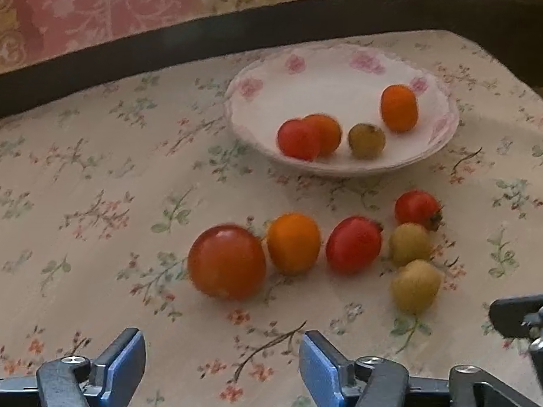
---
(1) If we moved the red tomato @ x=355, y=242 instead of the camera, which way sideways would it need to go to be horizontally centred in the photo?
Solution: left
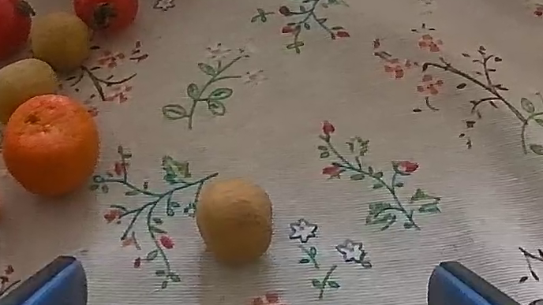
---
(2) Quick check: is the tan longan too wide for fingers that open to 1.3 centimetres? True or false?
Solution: true
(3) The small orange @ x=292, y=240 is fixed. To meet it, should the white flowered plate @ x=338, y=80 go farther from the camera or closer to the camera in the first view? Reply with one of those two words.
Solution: closer
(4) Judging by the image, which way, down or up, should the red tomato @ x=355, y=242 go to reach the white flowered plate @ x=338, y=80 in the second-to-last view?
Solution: up
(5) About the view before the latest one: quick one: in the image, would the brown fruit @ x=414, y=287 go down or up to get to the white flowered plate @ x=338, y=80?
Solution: up
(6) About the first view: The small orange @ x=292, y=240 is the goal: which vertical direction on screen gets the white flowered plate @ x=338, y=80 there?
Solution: down
